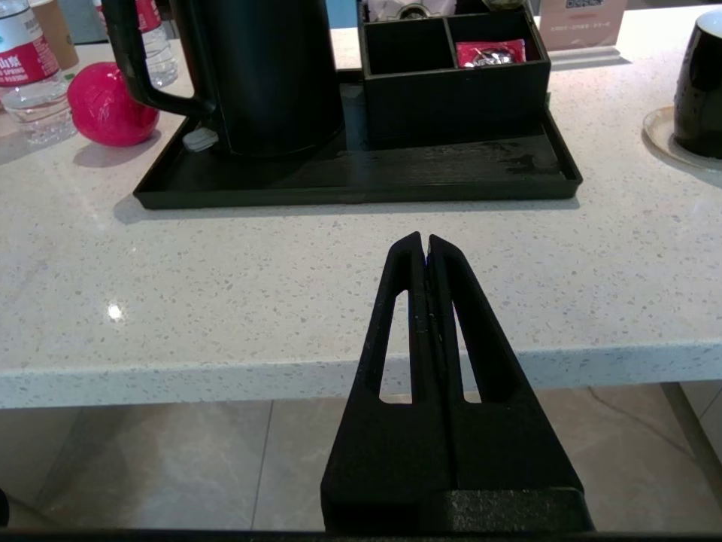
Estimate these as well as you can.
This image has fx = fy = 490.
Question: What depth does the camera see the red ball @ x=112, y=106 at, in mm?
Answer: about 459mm

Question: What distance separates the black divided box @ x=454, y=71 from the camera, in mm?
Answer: about 425mm

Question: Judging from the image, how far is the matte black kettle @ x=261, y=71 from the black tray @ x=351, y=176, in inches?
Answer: about 4.5in

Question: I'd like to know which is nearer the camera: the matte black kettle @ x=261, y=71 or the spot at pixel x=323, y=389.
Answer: the spot at pixel x=323, y=389

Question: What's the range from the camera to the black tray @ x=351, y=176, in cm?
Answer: about 42.3cm

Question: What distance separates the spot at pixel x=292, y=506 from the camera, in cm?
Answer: about 113.1cm

